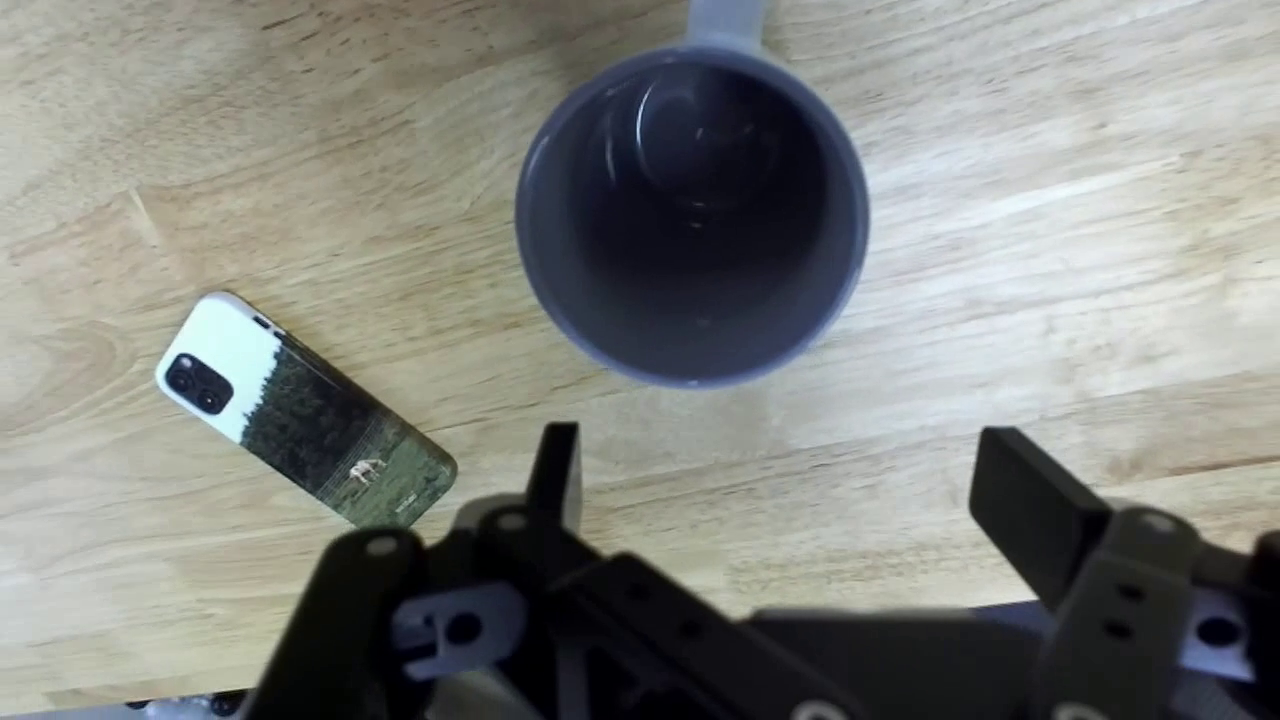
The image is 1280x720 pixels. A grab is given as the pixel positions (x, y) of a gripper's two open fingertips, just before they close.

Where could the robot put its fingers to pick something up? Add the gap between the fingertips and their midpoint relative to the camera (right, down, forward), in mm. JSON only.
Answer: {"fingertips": [[754, 177], [907, 72]], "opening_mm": 42, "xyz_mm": [45, -58, 180]}

